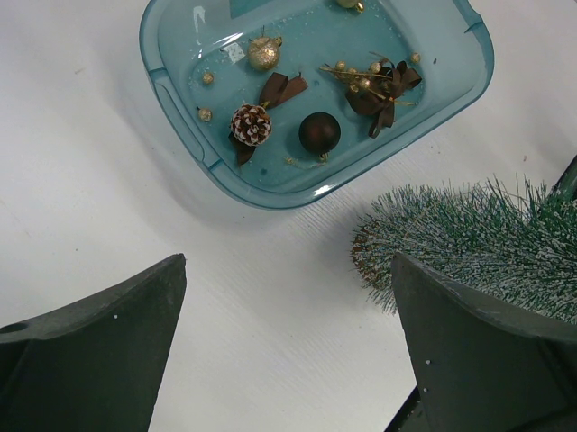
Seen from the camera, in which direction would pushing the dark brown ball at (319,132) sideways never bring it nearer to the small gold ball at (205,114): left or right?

Right.

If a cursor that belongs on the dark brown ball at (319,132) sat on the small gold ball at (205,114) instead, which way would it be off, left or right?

Left.

